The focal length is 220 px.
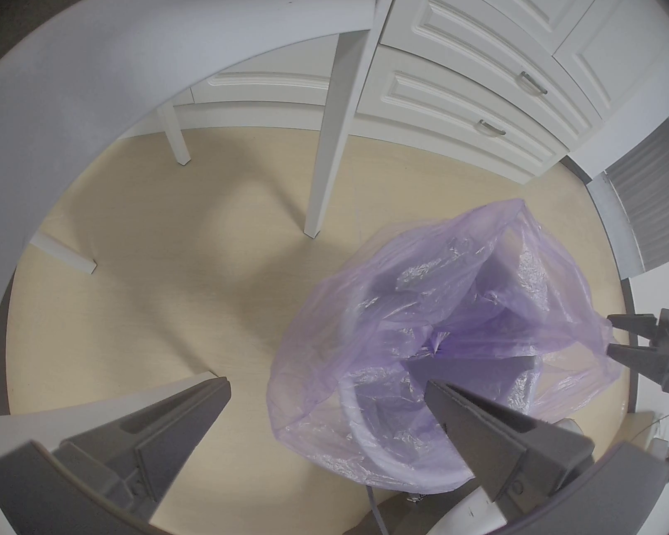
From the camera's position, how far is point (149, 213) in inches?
14.53

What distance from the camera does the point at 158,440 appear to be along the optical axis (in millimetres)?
37

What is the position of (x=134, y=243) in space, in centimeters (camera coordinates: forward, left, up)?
(34.2, 41.8, 5.6)

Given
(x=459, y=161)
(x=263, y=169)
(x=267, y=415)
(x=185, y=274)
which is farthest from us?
(x=459, y=161)

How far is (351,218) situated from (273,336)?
29.3 centimetres

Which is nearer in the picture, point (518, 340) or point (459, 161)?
point (518, 340)

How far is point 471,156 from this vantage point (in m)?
0.618

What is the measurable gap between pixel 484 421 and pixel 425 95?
0.629m

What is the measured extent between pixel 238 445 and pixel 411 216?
1.956 ft

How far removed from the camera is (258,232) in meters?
0.408

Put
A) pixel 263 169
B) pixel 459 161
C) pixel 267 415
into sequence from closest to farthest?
pixel 267 415 → pixel 263 169 → pixel 459 161

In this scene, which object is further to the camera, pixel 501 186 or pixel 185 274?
pixel 501 186

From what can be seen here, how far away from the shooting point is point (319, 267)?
1.344 feet

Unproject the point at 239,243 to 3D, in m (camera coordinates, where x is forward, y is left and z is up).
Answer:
(0.392, 0.183, 0.048)

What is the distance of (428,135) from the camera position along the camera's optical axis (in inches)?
21.68

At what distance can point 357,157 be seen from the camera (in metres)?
0.537

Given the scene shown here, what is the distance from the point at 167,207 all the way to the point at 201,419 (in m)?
0.487

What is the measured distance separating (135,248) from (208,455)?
426 millimetres

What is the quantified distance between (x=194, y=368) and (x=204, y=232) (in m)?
0.260

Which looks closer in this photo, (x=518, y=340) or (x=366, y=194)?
(x=518, y=340)

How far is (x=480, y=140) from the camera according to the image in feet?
1.762

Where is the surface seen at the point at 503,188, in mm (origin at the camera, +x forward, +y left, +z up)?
(665, -641, 302)

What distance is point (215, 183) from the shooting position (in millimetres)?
425
